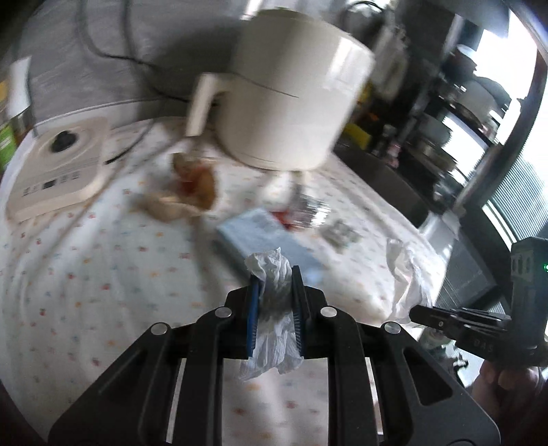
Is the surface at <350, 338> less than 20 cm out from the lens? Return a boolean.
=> True
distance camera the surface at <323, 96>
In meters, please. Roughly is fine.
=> 0.26 m.
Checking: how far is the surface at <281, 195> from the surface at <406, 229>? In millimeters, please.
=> 263 mm.
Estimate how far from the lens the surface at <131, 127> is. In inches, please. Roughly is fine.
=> 12 in.
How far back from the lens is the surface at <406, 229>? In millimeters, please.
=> 360 mm.
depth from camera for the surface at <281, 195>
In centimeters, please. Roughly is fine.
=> 31 cm.
